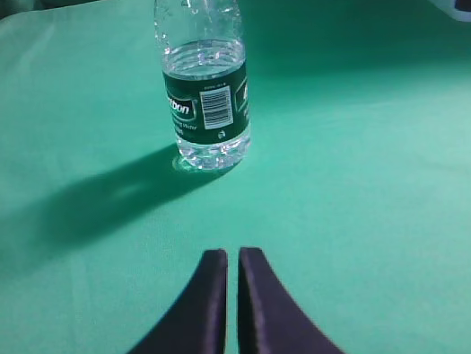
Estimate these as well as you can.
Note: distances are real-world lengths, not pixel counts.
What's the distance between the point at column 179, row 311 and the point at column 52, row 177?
31.7cm
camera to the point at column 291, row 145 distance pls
36.8cm
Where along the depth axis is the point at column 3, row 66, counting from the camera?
54.0cm
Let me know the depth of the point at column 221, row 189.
33.7cm
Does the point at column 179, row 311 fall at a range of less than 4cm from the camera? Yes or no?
no
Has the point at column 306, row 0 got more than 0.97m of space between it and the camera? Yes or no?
no
